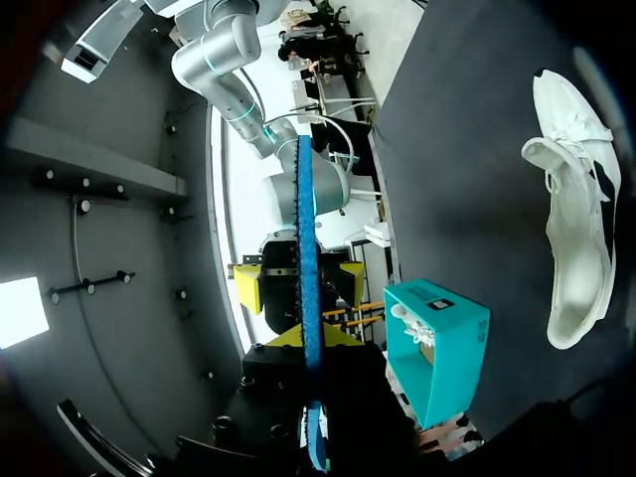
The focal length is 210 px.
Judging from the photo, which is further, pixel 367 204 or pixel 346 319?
pixel 367 204

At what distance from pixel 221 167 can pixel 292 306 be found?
3.34m

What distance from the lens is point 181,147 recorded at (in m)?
2.79

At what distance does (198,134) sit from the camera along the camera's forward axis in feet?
9.30

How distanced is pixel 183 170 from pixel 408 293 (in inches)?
142.54

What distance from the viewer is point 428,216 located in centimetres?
53.2

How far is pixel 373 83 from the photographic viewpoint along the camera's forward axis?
7.303 ft

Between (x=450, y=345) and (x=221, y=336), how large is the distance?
3496mm

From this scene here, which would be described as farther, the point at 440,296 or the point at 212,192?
the point at 212,192

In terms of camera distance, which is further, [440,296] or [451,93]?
[440,296]

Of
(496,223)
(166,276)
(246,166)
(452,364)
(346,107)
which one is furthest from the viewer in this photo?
(246,166)

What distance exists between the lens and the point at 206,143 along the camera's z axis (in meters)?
2.85

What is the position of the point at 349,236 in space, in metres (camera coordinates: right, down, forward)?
(0.492, -0.110, 3.087)

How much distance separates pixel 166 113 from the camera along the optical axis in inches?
93.40

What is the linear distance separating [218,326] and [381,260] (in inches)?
110.11

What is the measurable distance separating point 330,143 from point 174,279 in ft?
9.40

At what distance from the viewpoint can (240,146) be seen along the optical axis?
122.65 inches

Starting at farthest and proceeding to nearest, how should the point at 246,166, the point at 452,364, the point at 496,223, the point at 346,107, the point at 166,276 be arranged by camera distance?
the point at 246,166 > the point at 346,107 > the point at 166,276 > the point at 452,364 > the point at 496,223

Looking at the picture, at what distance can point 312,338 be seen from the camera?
0.07m

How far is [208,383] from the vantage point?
2705 millimetres

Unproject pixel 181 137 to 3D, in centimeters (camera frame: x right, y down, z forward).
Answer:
(-235.5, -185.1, 277.2)

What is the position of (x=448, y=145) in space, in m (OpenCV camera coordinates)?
(0.292, -0.216, 0.359)

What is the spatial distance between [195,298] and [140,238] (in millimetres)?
1387
